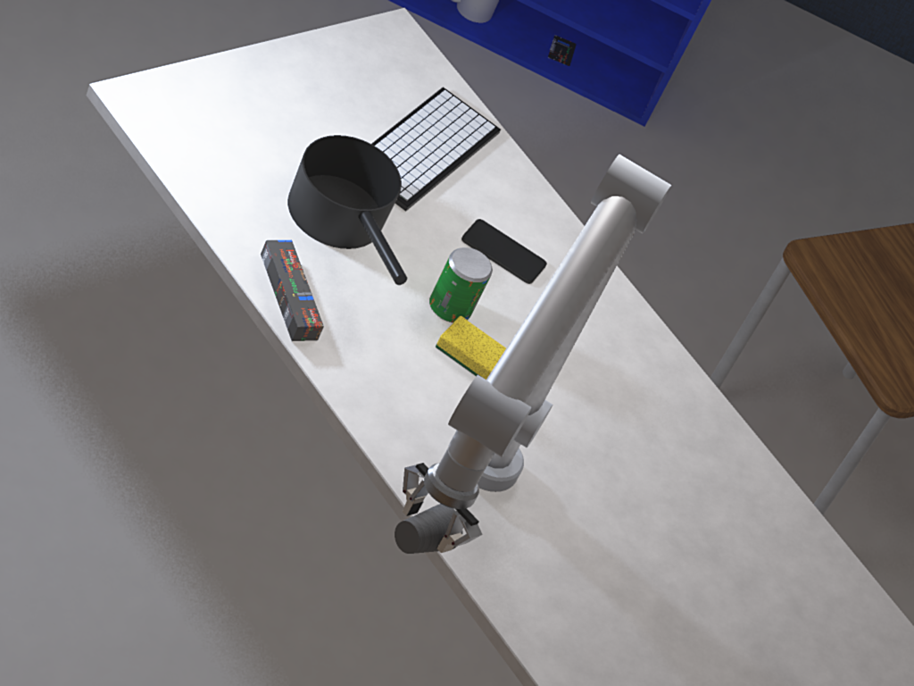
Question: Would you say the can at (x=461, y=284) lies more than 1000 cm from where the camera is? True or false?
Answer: False.

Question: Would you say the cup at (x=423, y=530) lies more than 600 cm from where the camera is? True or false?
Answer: False.

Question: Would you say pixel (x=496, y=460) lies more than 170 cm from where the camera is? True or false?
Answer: True.

